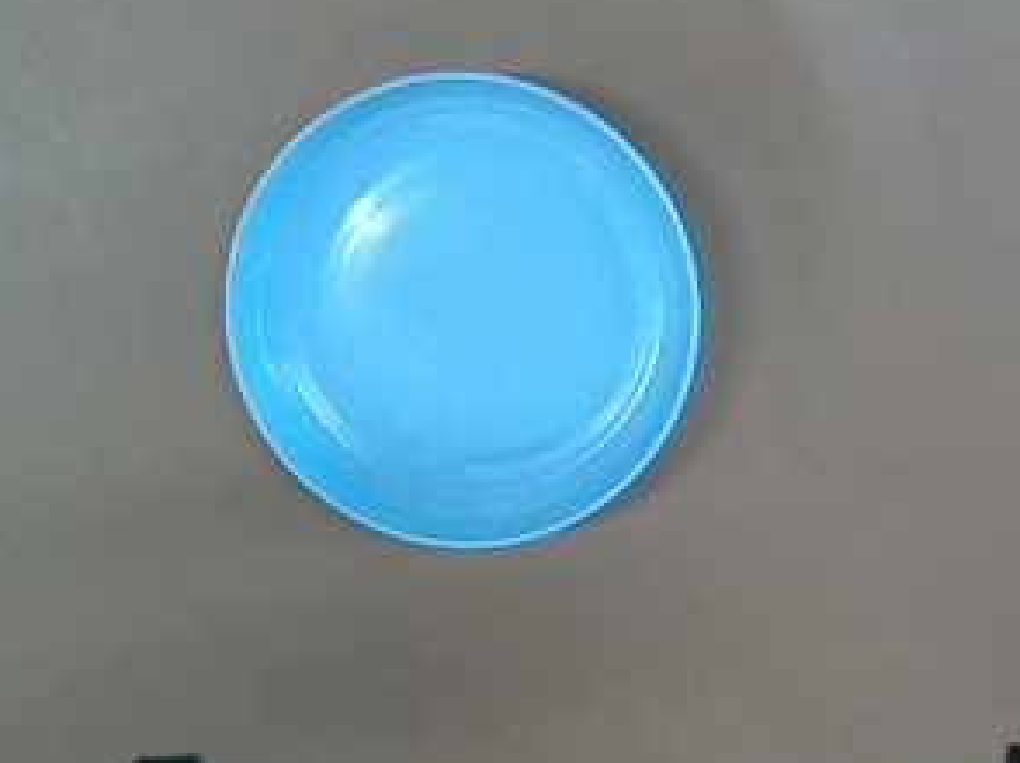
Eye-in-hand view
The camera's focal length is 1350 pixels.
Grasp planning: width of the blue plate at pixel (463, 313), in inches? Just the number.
7.8
